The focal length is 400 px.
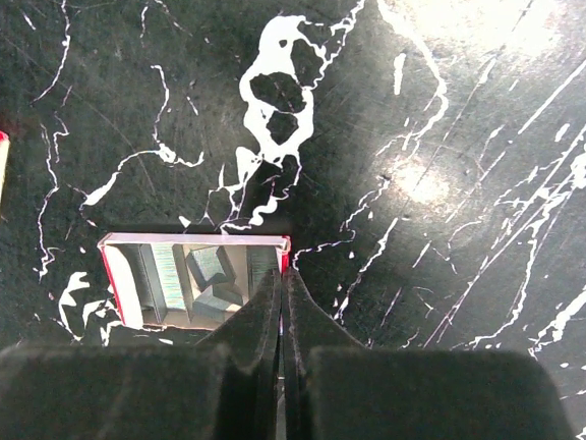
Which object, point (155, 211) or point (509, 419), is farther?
point (155, 211)

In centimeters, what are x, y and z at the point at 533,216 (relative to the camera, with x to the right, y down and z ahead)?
(7.9, -0.1, 13.2)

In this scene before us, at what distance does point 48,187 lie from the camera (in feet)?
0.472

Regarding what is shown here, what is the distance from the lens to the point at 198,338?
0.559 feet

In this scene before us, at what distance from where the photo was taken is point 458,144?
0.124m

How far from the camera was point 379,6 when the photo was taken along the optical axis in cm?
10.9

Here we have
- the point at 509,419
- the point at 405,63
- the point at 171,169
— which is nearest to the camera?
the point at 509,419

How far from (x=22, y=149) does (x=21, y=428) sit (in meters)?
0.138

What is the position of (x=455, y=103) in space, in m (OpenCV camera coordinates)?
(0.048, -0.034, 0.119)

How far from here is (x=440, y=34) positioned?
11.1 centimetres

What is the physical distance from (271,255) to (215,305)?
0.111 feet

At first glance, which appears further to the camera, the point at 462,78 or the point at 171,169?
the point at 171,169

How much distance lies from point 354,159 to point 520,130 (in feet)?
0.163

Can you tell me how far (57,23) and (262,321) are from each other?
4.21 inches

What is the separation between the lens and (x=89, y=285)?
0.163 metres

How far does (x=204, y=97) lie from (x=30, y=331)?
0.140 metres

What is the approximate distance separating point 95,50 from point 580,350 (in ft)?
0.669

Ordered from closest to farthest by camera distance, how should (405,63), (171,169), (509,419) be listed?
1. (509,419)
2. (405,63)
3. (171,169)

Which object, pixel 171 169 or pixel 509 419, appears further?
pixel 171 169

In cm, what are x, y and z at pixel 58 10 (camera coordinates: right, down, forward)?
(-6.9, -6.2, 11.7)

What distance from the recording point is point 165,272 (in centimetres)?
15.2

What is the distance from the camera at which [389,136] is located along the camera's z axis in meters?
0.125

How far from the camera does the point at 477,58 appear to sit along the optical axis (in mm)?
113
